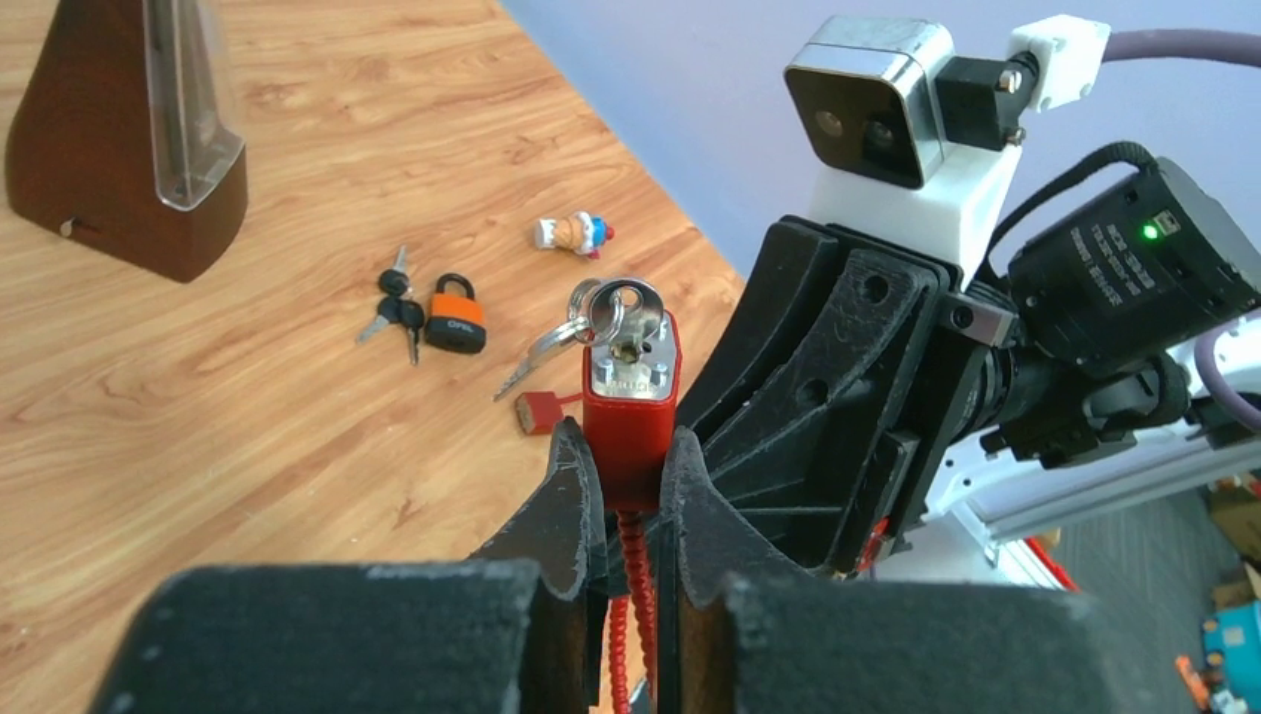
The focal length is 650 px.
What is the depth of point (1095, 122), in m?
0.598
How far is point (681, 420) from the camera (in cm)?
19.0
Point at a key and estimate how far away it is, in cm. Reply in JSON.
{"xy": [387, 308], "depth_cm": 49.7}
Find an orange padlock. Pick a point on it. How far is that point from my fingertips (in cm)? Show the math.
Where the fingertips would meet: at (636, 438), depth ≈ 14.9 cm
Orange padlock: at (457, 320), depth ≈ 50.5 cm
Forward = object depth - fingertip depth = 50.5 - 14.9 = 35.6 cm
Right of the fingertips ≈ -14.4 cm
Down from the fingertips ≈ -5.1 cm
Total distance = sqrt(forward^2 + right^2 + down^2) = sqrt(35.6^2 + (-14.4)^2 + (-5.1)^2) = 38.7 cm
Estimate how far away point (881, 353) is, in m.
0.175
